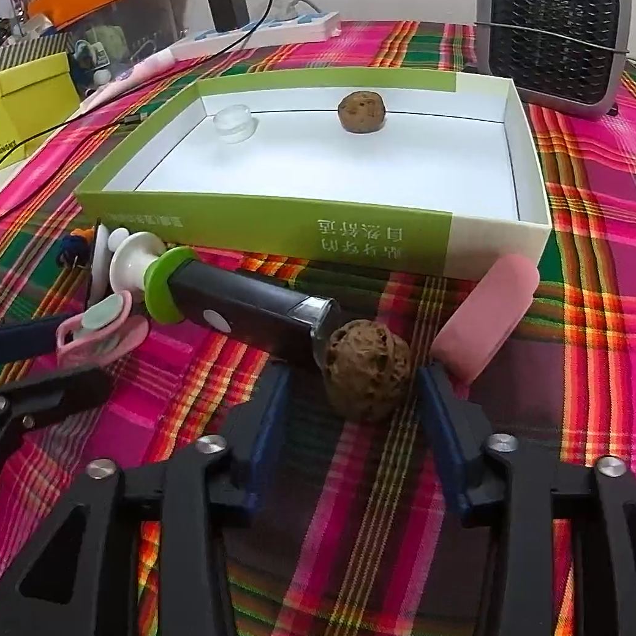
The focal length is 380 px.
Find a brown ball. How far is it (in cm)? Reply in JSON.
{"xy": [368, 378], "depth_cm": 10.7}
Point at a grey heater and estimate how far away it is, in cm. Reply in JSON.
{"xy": [557, 29], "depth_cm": 19.1}
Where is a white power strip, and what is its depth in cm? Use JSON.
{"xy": [263, 32], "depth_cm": 40.2}
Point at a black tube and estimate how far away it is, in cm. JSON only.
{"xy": [257, 310], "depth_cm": 12.4}
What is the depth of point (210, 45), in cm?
42.5
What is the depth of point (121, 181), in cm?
20.7
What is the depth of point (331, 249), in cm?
15.6
